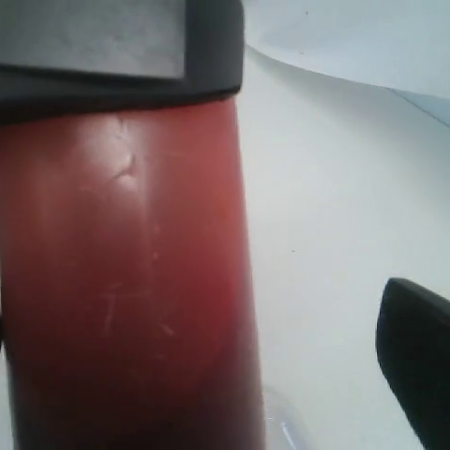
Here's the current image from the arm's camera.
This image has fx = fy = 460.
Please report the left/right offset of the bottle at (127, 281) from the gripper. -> 0.5 inches to the left
